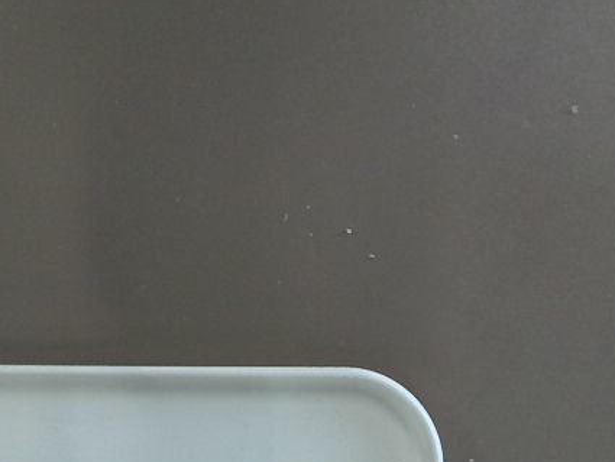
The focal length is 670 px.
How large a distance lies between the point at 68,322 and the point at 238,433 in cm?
8.2

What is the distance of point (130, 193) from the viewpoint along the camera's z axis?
0.899 feet

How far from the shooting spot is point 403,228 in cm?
25.7

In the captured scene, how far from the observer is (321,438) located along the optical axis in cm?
25.2

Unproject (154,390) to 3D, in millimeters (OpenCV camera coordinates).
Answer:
(-60, 63, 263)

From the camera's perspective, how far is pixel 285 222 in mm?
264

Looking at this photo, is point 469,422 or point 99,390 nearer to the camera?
point 469,422

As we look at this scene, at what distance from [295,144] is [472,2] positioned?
0.285 ft

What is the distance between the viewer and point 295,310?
260 millimetres

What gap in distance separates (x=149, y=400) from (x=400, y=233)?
118 millimetres

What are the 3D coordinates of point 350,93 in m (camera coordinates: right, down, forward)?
(0.017, -0.054, 0.264)

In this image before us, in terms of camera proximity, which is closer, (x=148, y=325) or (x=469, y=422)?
(x=469, y=422)

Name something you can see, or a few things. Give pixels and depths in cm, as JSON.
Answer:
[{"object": "tray", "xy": [161, 433], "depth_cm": 26.1}]

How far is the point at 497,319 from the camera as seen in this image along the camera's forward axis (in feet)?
0.815

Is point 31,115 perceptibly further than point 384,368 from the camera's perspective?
Yes

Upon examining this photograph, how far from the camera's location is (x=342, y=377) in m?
0.249

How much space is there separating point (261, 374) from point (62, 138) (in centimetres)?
12.6

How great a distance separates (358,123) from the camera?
0.263m
